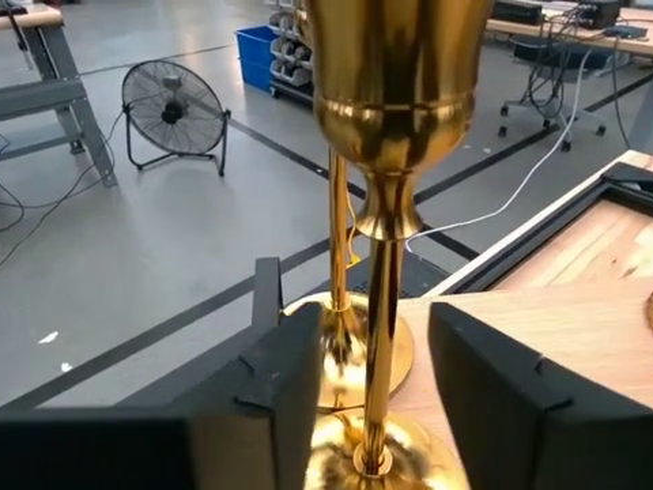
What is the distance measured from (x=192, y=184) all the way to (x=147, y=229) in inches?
17.22

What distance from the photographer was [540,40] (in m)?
1.788

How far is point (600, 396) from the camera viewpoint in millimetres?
60

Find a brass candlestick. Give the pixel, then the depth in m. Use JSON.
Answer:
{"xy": [382, 313], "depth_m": 0.088}

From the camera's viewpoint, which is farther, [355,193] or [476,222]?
[355,193]

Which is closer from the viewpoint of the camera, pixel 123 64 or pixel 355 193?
pixel 355 193

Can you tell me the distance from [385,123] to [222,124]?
252.2 cm

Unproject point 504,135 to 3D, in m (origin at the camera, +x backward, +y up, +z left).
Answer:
(-2.814, 0.707, -1.148)

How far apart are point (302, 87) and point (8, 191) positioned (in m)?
1.910

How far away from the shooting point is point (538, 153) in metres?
2.606

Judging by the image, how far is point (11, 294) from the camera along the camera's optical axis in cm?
172.4

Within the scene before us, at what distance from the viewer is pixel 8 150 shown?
2.349 metres

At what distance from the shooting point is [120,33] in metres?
4.762

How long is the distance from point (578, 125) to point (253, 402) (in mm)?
3415

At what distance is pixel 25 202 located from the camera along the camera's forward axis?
89.31 inches

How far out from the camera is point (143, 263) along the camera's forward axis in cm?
186.7

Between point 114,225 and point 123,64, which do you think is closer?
point 114,225

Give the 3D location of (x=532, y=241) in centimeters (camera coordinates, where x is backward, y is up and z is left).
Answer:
(-48.6, 0.4, -23.1)
